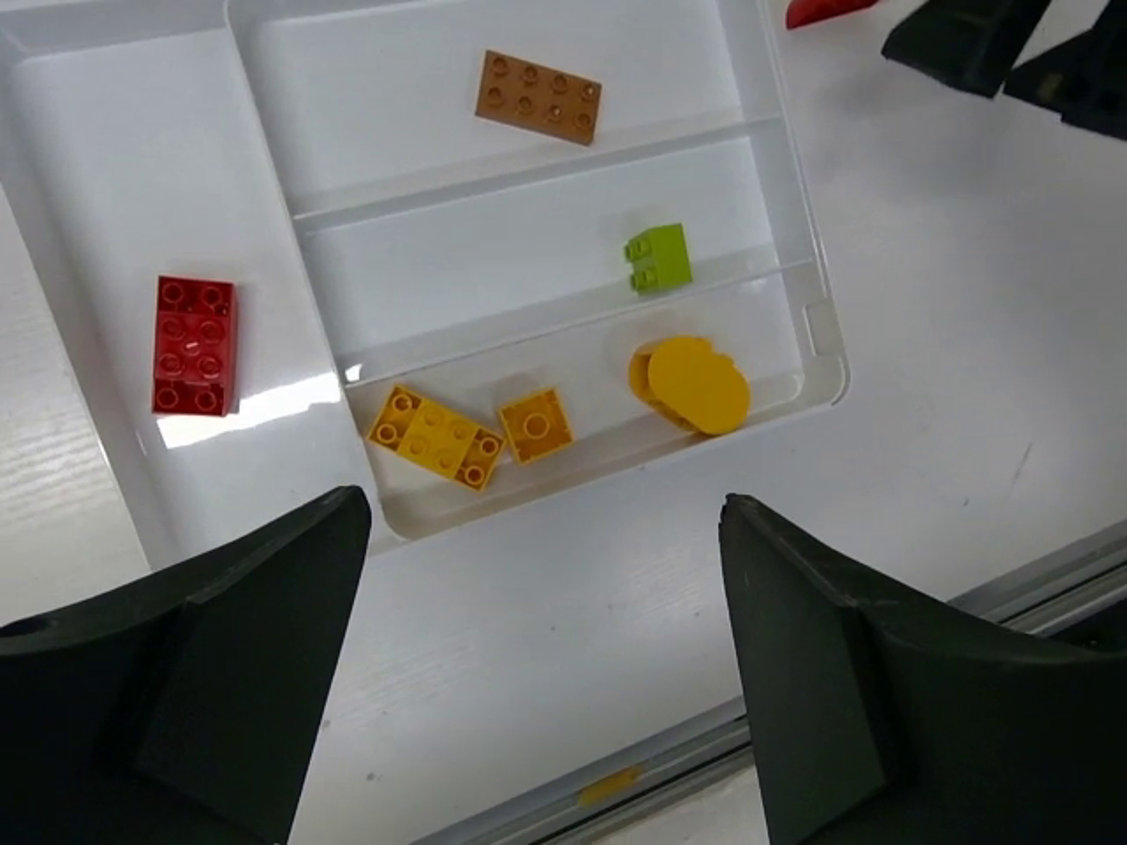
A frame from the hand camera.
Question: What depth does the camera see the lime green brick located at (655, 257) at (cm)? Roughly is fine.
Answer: 36 cm

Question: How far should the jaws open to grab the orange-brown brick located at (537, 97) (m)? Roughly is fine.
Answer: 0.03 m

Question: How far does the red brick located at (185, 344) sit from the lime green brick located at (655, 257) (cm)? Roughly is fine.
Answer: 23 cm

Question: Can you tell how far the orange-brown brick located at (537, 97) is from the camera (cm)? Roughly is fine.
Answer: 36 cm

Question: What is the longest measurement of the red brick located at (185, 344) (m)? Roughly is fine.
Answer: 0.06 m

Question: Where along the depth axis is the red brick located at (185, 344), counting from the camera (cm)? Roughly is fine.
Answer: 31 cm

